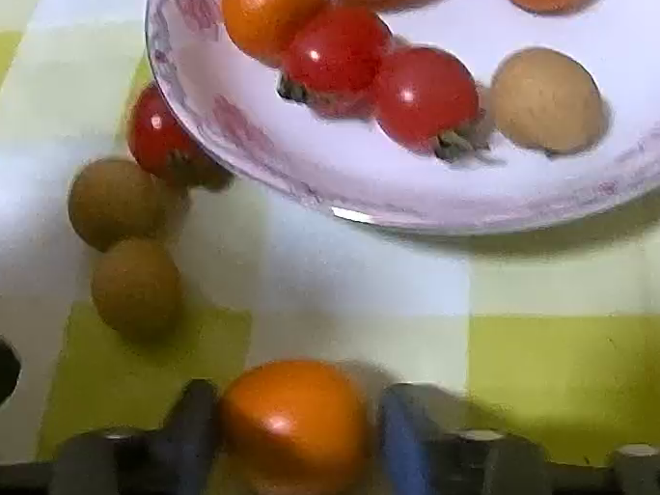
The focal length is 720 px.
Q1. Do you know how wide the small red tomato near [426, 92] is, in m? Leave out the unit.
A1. 0.028

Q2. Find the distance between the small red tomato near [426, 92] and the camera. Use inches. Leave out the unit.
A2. 7.2

